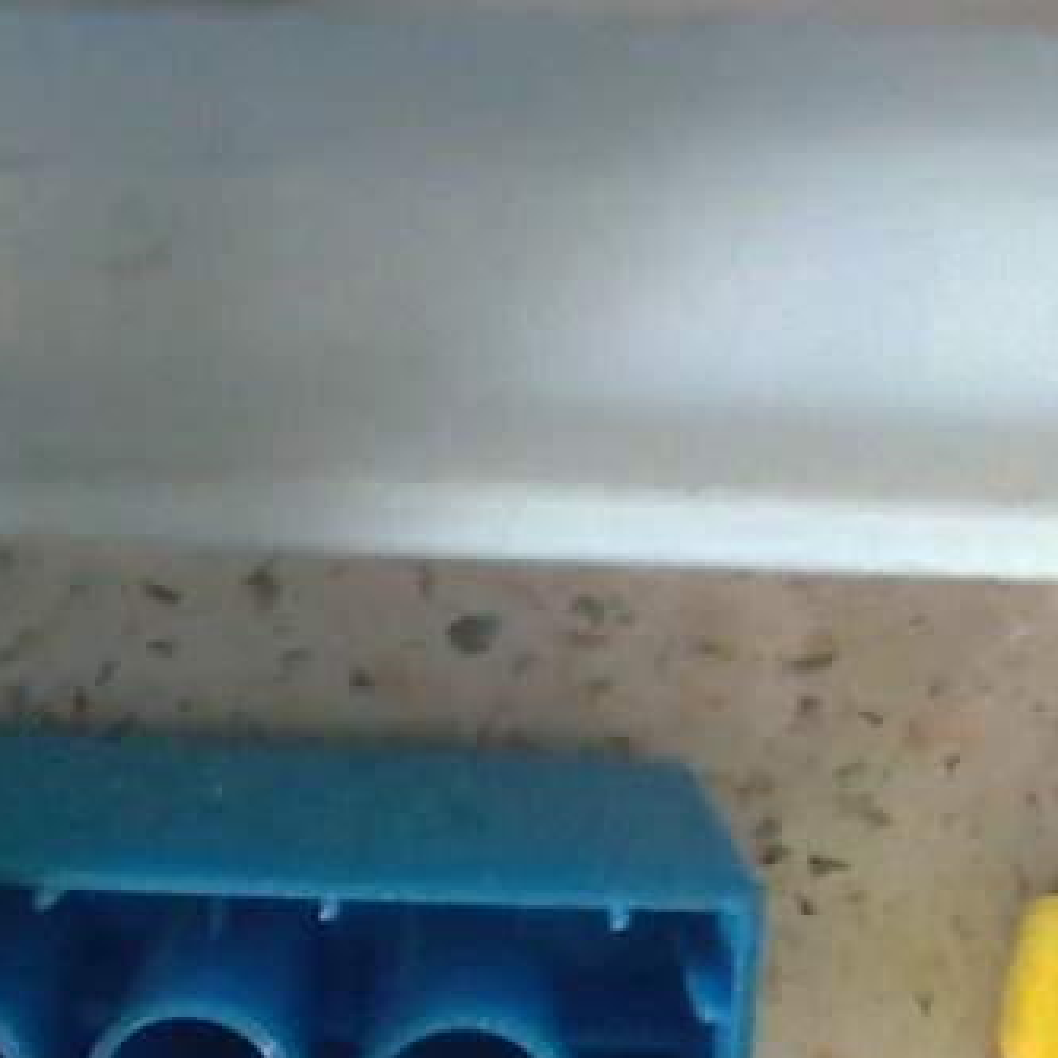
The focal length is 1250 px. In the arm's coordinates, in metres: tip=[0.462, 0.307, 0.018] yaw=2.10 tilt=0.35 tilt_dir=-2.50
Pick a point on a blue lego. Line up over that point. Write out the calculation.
Blue lego: at (201, 992)
Going straight down, the gripper lands at: (398, 957)
Gap right in the picture ≈ -0.010 m
Gap up in the picture ≈ 0.008 m (as if seen from straight overhead; perspective puts the point's pixel below the landing spot)
Picture right, in the arm's axes = (cos(yaw), sin(yaw)) = (cos(2.10), sin(2.10)) = (-0.505, 0.863)
Picture up, in the arm's axes = (-sin(yaw), cos(yaw)) = (-0.863, -0.505)
Move = gap right × picture right + gap up × picture up = -0.010 × (-0.505, 0.863) + 0.008 × (-0.863, -0.505) = (-0.002, -0.013) m
Goal = tip + move = (0.462, 0.307) + (-0.002, -0.013) = (0.460, 0.294) m
Distance to move = √((-0.002)² + (-0.013)²) = 0.013 m
Lined up before the move (within 0.02 m)? 0.013 < 0.02, so yes
